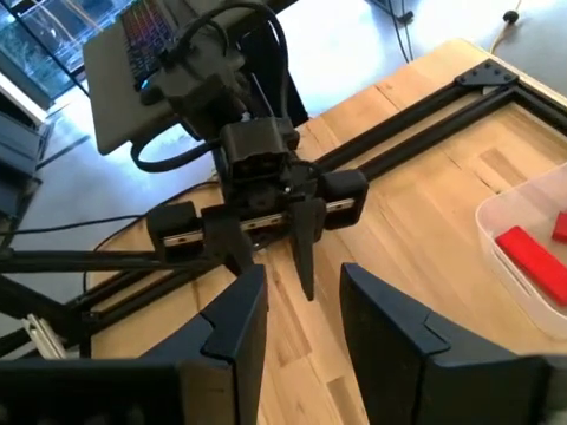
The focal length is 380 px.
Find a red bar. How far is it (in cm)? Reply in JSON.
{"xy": [542, 267], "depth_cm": 39.2}
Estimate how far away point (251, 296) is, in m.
0.083
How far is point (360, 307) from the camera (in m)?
0.084
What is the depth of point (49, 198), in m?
2.493
